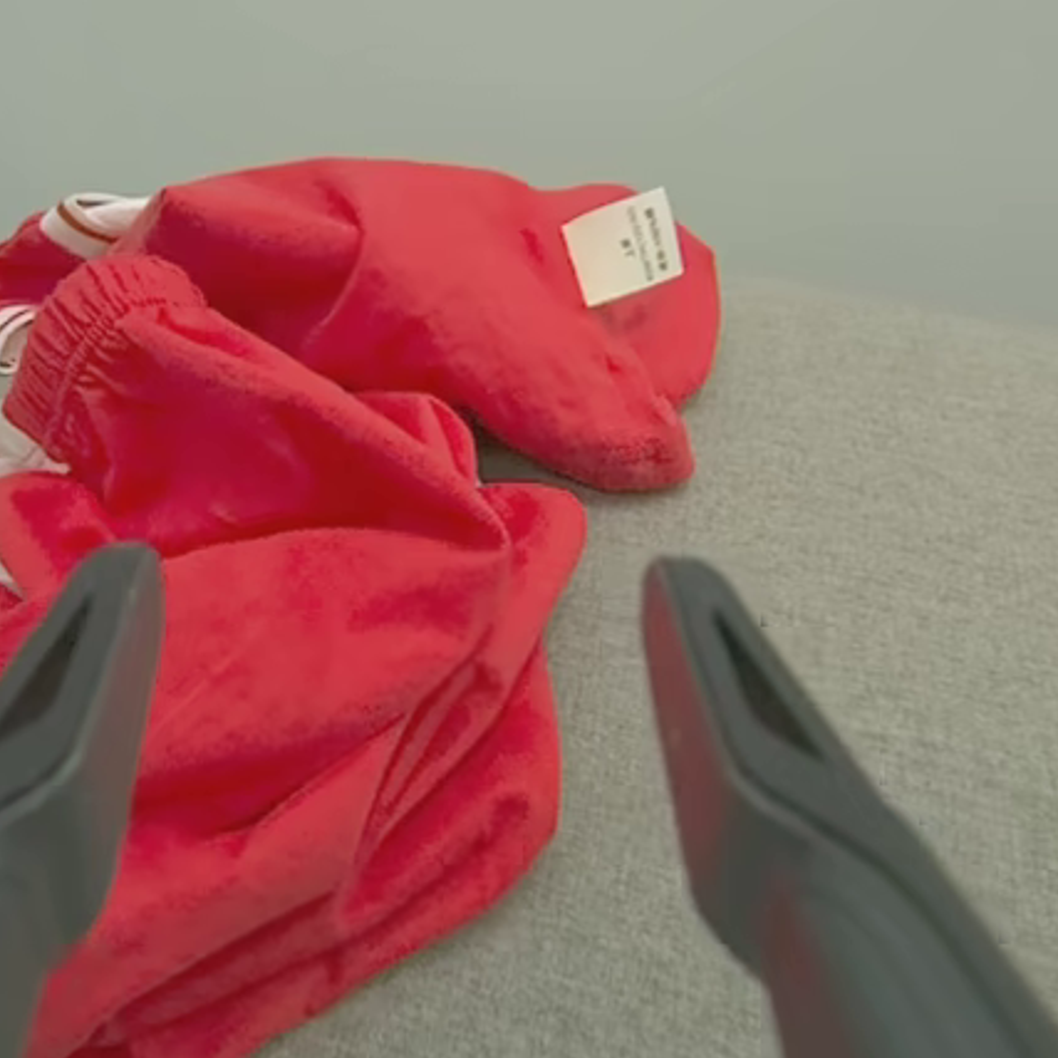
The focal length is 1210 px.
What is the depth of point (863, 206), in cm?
73.8
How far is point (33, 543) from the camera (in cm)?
22.5
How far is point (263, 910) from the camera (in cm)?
18.2
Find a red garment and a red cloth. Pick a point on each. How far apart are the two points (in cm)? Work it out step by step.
Red garment: pixel (348, 794), depth ~ 19.2 cm
Red cloth: pixel (392, 266), depth ~ 28.6 cm
Difference across the image ~ 10.5 cm
Depth difference = 28.6 - 19.2 = 9.4 cm
Straight-line distance = sqrt(difference across the image**2 + depth difference**2) = sqrt(10.5**2 + 9.4**2) = 14.1 cm
